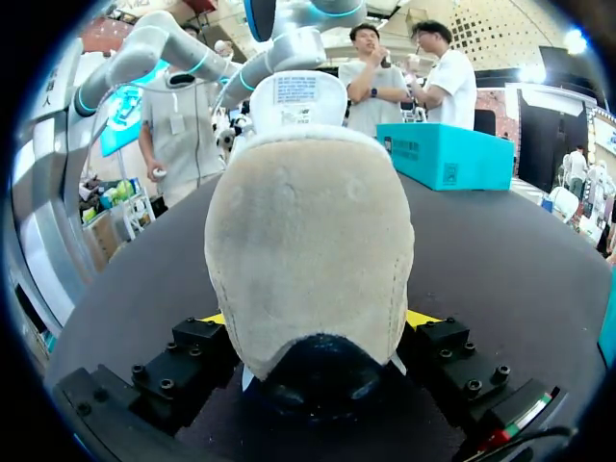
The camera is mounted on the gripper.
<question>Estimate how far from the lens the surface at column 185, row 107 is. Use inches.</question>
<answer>27.3in.</answer>
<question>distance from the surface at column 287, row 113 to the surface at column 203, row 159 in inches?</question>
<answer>39.4in.</answer>
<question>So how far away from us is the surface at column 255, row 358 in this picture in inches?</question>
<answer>2.3in.</answer>
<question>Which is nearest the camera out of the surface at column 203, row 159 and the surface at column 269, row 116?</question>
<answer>The surface at column 269, row 116.</answer>
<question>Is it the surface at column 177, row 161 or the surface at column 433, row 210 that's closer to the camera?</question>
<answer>The surface at column 433, row 210.</answer>
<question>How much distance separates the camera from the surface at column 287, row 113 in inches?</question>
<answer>5.2in.</answer>
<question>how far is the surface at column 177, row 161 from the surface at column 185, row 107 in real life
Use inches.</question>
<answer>11.5in.</answer>
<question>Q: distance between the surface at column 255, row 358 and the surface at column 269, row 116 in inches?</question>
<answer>5.9in.</answer>
